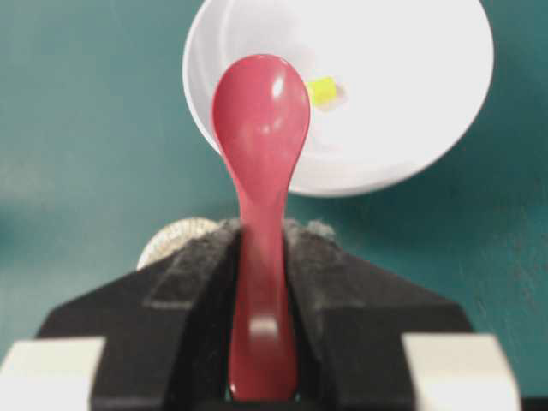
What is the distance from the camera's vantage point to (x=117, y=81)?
366mm

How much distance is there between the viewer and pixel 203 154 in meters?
0.339

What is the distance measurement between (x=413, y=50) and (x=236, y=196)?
0.427 ft

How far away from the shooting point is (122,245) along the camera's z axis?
32.8 cm

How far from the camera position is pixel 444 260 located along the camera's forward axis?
11.71 inches

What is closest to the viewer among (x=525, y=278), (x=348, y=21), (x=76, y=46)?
(x=525, y=278)

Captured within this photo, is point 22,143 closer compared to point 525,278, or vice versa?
point 525,278

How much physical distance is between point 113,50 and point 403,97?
19.6 cm

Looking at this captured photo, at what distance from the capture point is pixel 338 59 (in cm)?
32.9

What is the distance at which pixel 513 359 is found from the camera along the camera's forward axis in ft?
0.908

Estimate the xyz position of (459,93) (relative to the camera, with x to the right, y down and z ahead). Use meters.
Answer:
(0.092, -0.059, 0.272)

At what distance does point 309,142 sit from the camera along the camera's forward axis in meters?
0.312

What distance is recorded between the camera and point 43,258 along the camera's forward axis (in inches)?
13.12

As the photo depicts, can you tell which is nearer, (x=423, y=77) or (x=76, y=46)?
(x=423, y=77)

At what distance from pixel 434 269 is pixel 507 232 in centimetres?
4.4

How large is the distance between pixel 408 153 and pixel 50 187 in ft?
0.717

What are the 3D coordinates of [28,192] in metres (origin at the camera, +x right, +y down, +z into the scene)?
(-0.152, -0.013, 0.349)

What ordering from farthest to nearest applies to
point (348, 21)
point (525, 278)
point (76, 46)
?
1. point (76, 46)
2. point (348, 21)
3. point (525, 278)

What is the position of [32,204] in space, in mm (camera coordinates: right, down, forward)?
(-148, -6, 346)

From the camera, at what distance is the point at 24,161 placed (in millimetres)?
357

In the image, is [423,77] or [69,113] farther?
[69,113]

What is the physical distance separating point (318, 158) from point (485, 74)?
0.311ft

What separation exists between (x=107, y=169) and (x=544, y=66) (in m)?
0.269
